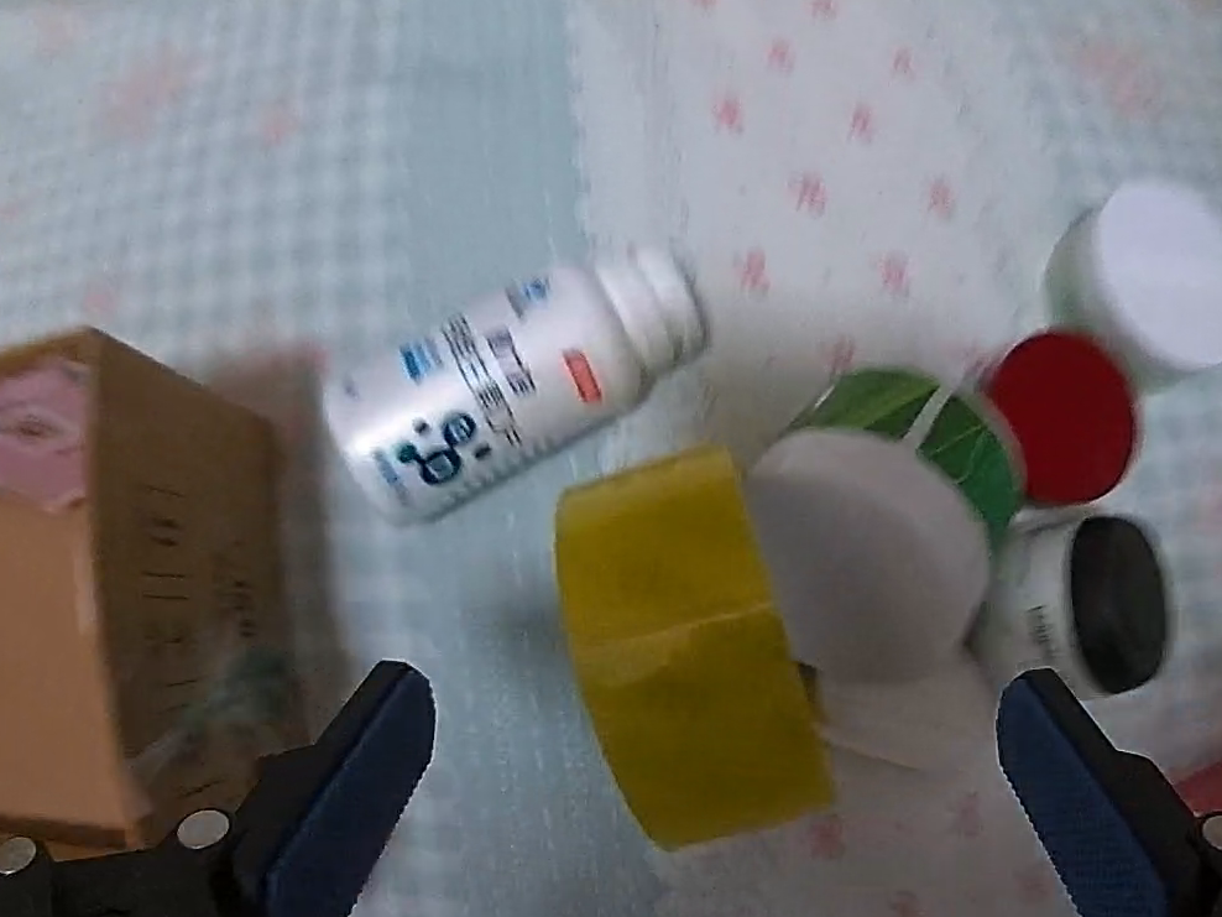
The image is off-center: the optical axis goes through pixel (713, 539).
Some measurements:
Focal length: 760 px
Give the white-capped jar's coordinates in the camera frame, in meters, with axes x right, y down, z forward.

(0.142, -0.062, 0.207)

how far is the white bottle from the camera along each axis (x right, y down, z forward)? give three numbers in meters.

(-0.054, -0.021, 0.190)

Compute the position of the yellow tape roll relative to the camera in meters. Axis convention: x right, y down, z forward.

(-0.005, 0.026, 0.114)

